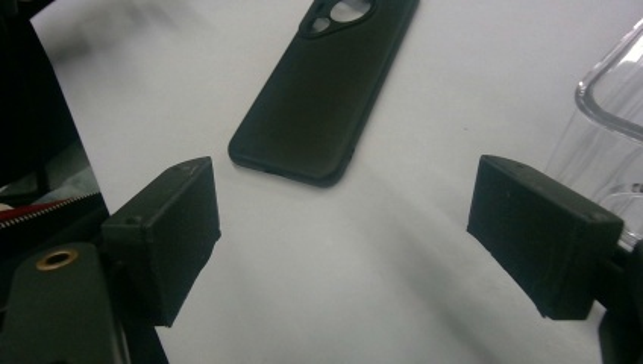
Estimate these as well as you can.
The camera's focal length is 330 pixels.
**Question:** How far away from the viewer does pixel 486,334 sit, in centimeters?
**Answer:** About 12.4cm.

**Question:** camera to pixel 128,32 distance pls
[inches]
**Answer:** About 13.7in.

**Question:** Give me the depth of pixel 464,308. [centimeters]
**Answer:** About 13.1cm.

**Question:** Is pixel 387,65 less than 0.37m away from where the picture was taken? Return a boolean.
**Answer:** True

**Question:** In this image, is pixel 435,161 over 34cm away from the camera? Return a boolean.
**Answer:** False

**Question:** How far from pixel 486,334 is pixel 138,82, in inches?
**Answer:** About 12.4in.

